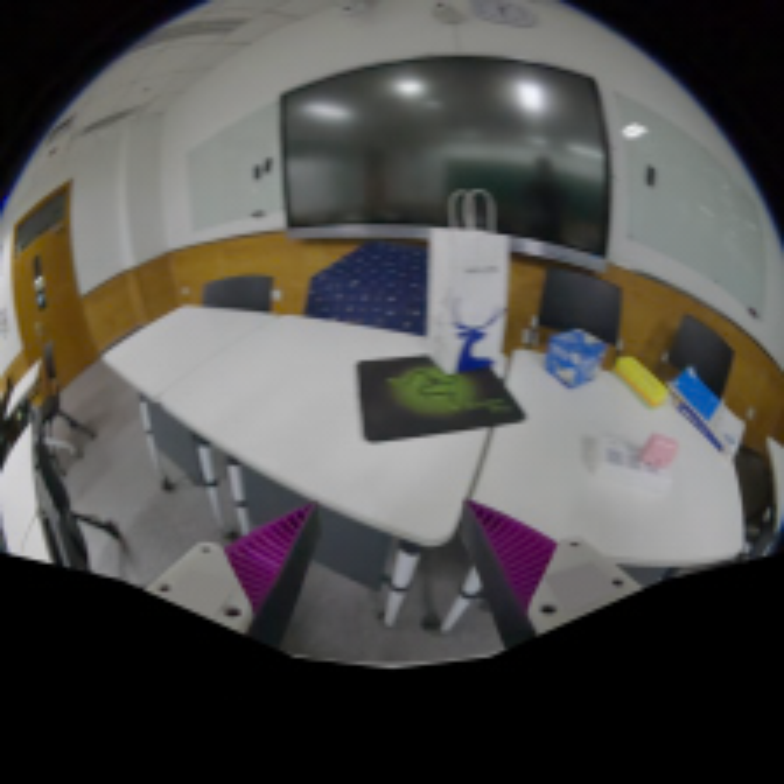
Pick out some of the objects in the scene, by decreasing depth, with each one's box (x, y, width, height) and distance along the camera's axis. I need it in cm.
glass whiteboard: [189, 105, 95, 126], 163.5 cm
black chair: [532, 270, 91, 80], 118.1 cm
black chair: [203, 276, 70, 36], 108.9 cm
black mouse pad: [357, 357, 168, 84], 57.6 cm
yellow pouch: [612, 357, 56, 49], 57.1 cm
blue tissue box: [546, 329, 60, 59], 55.8 cm
white paper bag: [427, 228, 84, 146], 52.7 cm

